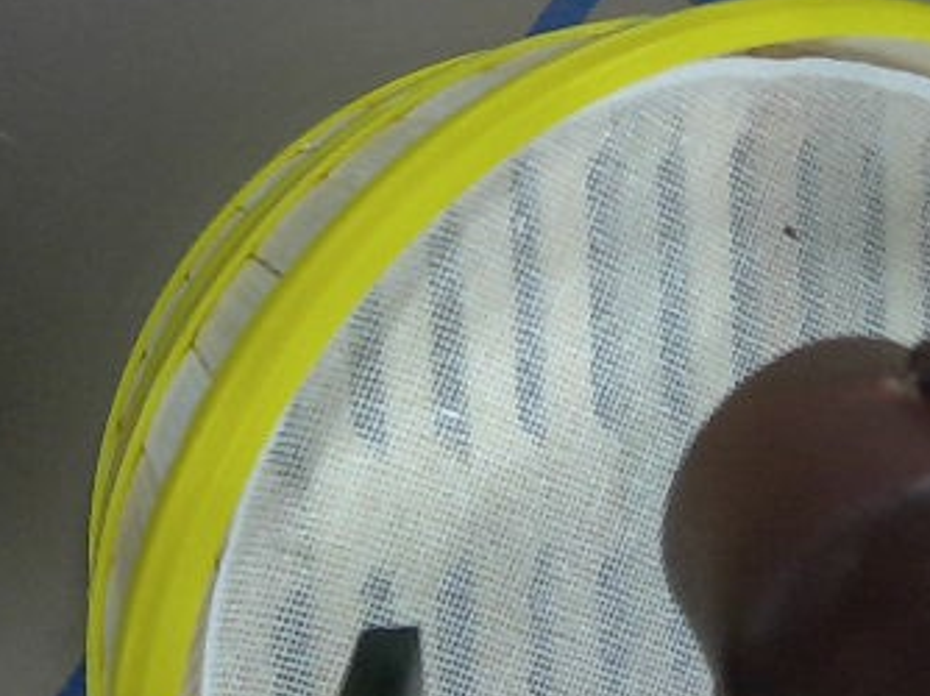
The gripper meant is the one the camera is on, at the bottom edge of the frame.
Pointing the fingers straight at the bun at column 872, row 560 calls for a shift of 0.7 in right and 1.1 in up.
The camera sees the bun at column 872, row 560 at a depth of 5.0 in.
